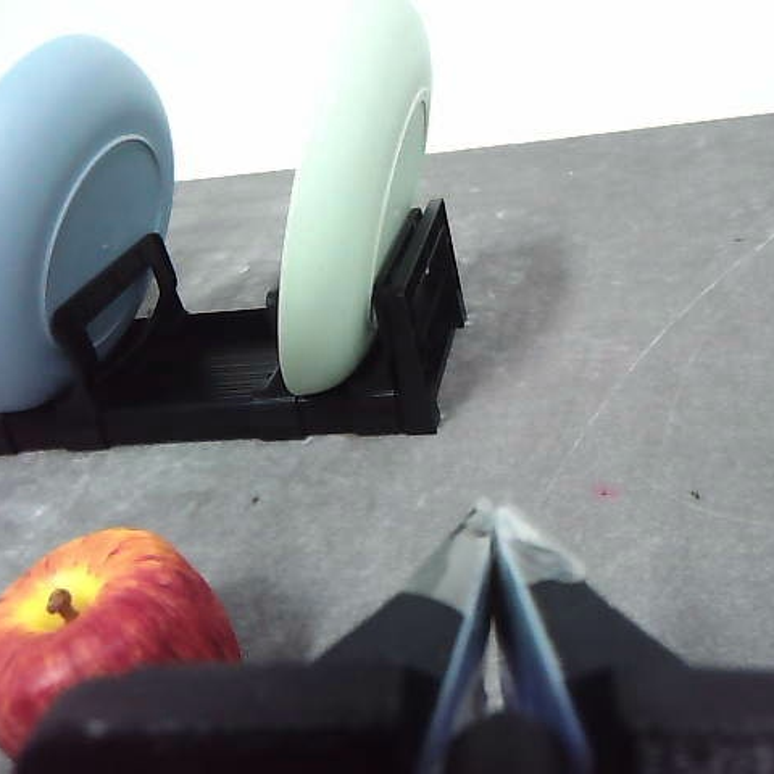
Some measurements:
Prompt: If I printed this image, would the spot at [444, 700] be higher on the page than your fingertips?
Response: no

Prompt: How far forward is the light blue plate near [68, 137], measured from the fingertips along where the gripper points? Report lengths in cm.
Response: roughly 22.4 cm

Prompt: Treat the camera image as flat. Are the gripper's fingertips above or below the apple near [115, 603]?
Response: above

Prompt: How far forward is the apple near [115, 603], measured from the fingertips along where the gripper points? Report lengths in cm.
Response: roughly 5.5 cm

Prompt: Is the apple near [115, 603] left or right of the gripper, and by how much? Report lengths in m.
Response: left 0.107 m

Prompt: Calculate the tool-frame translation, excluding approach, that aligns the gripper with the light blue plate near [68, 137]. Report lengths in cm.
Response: left 18.7 cm, up 5.8 cm

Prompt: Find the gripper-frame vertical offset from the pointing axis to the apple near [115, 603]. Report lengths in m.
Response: down 0.060 m

